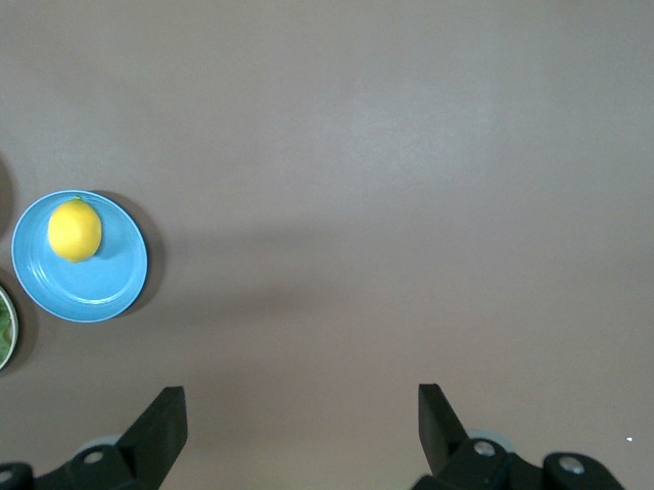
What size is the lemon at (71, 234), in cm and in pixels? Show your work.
Physical span: about 7.5 cm
Opposite edges: (54, 251), (95, 211)
Span in the image = sqrt((95 - 54)^2 + (251 - 211)^2) = 57 px
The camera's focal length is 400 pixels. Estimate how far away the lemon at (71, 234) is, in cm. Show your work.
Distance = focal length * physical span / span in the image = 400 * 7.5 / 57 = 52.6 cm
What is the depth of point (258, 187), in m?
0.578
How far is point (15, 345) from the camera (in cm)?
61.8
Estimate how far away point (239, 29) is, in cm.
54.2
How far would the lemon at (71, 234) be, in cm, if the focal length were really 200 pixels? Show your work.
Distance = focal length * physical span / span in the image = 200 * 7.5 / 57 = 26.3 cm
